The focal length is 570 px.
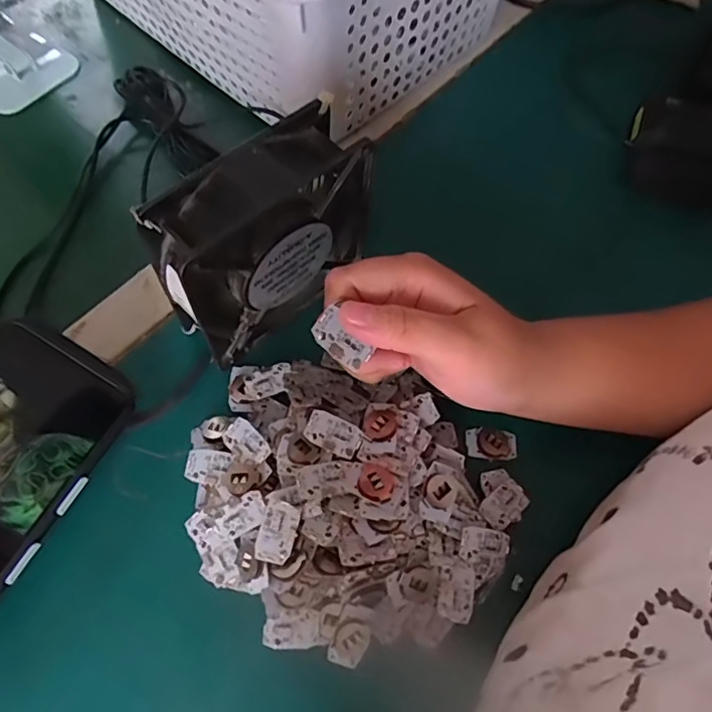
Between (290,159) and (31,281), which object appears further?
(31,281)

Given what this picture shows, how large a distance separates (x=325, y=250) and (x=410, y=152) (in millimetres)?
181

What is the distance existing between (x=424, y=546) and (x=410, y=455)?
4.9 centimetres

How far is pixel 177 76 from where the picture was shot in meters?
0.509

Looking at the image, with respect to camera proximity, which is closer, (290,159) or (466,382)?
(466,382)

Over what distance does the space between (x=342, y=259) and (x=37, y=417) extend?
0.197 metres

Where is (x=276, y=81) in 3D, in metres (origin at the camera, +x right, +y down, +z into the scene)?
(-0.054, -0.187, 0.387)

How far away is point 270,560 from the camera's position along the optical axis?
0.286 meters

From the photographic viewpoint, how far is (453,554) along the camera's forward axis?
0.299 meters

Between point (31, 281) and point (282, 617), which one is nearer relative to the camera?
point (282, 617)

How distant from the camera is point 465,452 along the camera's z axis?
0.336 meters

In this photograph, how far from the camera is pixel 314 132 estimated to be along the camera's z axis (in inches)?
11.66

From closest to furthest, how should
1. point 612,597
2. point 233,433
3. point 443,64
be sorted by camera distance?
point 612,597, point 233,433, point 443,64

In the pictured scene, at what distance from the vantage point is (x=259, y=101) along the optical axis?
421mm

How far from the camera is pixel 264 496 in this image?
300 mm

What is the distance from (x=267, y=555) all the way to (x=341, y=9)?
31.2 cm

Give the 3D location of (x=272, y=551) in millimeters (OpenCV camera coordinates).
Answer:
(-42, 98, 286)

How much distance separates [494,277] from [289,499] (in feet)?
1.032

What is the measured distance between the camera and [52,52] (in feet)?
1.593

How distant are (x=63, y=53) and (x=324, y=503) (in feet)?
1.475

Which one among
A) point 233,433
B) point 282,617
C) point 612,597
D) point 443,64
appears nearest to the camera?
point 612,597

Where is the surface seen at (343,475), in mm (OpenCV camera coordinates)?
(-7, 62, 297)

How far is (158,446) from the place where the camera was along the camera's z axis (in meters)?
0.333
